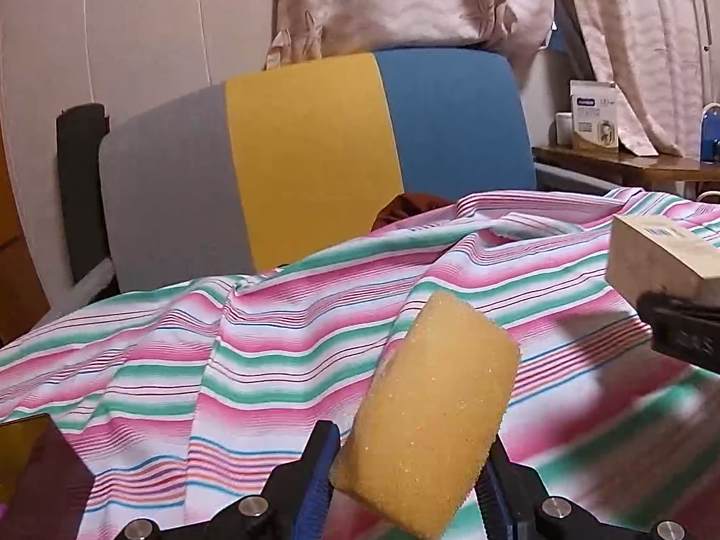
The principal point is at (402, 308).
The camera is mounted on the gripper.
> With axes x right, y up, z backward, give the vector in metres that goes from the camera to the yellow sponge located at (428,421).
(0.007, -0.025, -0.104)
